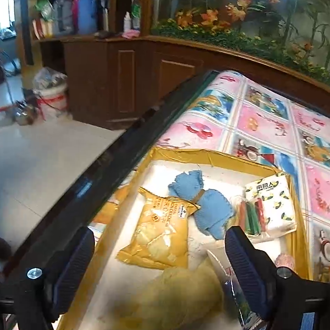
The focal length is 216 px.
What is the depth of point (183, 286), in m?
0.147
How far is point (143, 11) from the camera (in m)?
1.119
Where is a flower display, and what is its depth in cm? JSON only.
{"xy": [274, 14], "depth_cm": 88.7}
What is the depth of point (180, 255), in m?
0.184
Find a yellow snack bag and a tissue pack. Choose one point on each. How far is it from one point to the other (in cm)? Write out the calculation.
Yellow snack bag: pixel (159, 233), depth ≈ 19.1 cm
Tissue pack: pixel (270, 206), depth ≈ 20.8 cm
Offset in the image plane ≈ 12.2 cm
Depth offset = 20.8 − 19.1 = 1.7 cm
Straight-line distance = √(offset in the image plane² + depth offset²) = √(12.2² + 1.7²) = 12.3 cm
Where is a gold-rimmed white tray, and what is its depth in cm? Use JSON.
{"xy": [204, 153], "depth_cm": 26.0}
